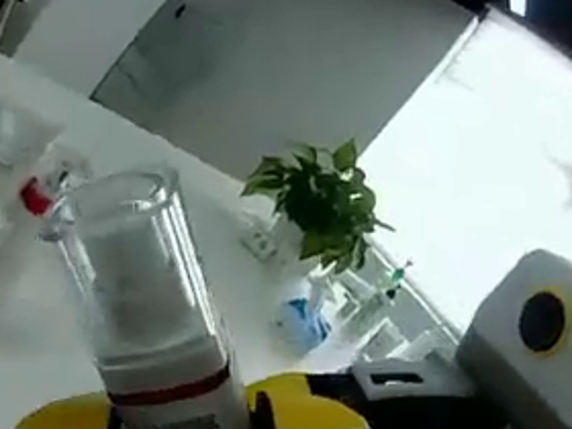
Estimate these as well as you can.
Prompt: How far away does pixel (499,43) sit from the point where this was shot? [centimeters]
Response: It's 240 centimeters away.

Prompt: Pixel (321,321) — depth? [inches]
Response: Somewhere near 34 inches.

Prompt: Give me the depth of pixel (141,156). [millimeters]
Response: About 1042 millimeters.

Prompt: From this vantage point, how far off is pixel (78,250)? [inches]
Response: The camera is 3 inches from pixel (78,250).

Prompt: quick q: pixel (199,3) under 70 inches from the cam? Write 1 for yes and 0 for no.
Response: 0

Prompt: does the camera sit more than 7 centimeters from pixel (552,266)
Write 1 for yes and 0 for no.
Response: 1

